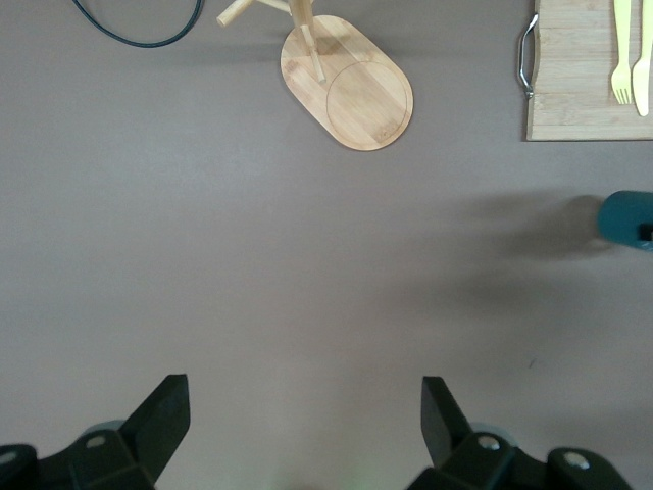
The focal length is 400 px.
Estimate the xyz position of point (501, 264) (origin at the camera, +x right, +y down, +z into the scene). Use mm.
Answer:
(274, 25, 630)

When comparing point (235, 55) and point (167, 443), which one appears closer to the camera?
point (167, 443)

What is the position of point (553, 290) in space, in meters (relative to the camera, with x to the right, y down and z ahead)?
(0.361, 0.066, 0.635)

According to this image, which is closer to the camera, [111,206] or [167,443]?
[167,443]

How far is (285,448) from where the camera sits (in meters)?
0.685

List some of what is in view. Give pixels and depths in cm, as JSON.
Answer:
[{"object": "rack", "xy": [353, 87], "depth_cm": 58.5}, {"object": "cup", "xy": [624, 215], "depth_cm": 55.1}]

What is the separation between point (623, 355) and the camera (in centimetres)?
64.9

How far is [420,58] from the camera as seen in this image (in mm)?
586

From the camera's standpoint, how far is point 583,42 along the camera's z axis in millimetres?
564

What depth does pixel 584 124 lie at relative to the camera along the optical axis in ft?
1.906

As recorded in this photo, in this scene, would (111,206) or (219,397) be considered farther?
(219,397)

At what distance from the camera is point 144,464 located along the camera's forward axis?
0.119 meters

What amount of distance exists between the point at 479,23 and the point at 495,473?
2.115 ft

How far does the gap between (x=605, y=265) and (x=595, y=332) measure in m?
0.111

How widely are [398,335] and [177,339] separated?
36.8 centimetres

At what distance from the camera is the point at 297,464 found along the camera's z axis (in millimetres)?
689

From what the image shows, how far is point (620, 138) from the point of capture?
0.584 metres

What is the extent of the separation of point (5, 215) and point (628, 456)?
111.4 centimetres
